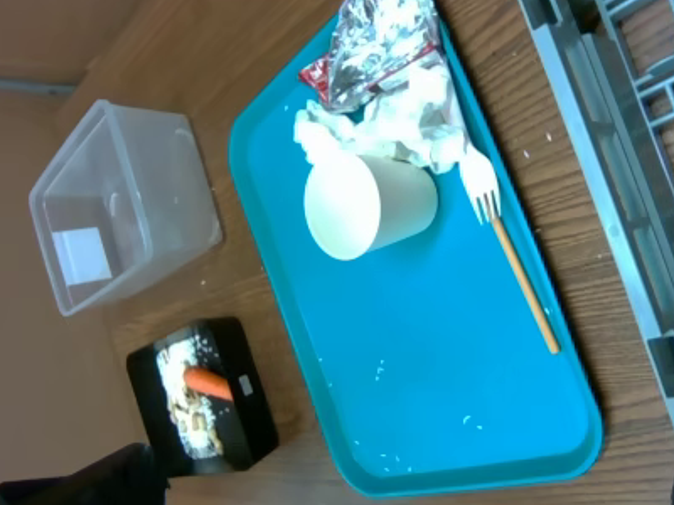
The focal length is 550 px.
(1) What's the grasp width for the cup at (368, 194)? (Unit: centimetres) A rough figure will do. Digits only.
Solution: 7
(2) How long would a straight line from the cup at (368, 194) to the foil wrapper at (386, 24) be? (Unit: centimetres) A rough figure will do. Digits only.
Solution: 13
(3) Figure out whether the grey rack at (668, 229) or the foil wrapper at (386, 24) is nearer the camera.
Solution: grey rack
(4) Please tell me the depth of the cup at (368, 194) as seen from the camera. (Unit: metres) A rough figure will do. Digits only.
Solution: 0.37
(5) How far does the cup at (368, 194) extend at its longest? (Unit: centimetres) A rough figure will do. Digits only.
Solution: 10
